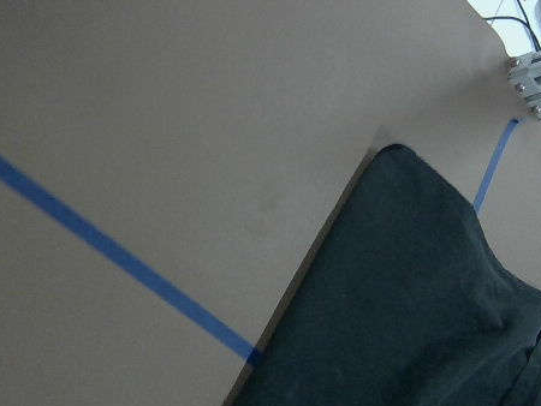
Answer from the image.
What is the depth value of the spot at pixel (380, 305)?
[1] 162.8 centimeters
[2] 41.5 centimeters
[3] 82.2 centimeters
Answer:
2
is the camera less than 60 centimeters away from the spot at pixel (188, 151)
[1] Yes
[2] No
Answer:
1
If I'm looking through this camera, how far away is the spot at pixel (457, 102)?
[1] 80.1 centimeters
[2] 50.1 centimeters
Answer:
2
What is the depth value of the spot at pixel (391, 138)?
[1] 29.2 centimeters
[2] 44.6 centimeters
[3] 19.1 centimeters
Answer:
2
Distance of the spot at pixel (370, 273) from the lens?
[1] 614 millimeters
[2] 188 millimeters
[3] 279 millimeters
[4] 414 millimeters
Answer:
4
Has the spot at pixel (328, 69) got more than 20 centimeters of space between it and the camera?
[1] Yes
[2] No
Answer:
1
